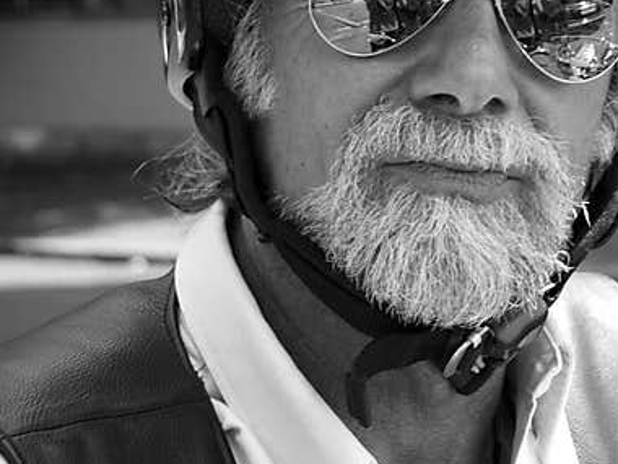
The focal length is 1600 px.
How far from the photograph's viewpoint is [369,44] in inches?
68.5

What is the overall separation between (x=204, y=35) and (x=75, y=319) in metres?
0.47

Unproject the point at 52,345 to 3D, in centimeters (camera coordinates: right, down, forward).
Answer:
(-23, 10, 151)

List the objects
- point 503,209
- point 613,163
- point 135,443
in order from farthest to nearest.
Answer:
point 613,163
point 503,209
point 135,443

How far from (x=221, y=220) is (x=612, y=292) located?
49cm

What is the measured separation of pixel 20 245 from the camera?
511 inches

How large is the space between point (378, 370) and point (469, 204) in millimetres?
207

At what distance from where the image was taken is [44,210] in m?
15.1

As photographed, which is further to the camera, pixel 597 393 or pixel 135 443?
pixel 597 393

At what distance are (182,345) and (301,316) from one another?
228 mm

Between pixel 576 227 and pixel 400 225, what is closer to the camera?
pixel 400 225

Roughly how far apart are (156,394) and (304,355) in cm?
29

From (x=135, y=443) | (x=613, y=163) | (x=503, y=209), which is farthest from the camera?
(x=613, y=163)

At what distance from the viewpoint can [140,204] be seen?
1532 cm

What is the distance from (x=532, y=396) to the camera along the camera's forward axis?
1.69 meters

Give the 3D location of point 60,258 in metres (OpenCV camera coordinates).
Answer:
(-1.92, 0.20, 12.69)

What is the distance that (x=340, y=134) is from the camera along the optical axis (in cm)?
173

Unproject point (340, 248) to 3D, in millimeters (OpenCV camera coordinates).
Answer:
(33, 17, 1676)

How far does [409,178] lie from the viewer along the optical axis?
1.68 meters

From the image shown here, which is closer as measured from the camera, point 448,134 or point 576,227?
point 448,134

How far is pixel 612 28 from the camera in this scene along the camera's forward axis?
1.83 m

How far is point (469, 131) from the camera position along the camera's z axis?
1667mm

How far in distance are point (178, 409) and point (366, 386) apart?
0.86 feet
